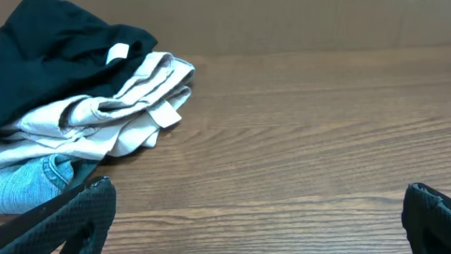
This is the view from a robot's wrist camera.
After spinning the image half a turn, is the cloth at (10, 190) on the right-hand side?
yes

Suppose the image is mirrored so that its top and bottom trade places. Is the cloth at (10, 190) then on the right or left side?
left

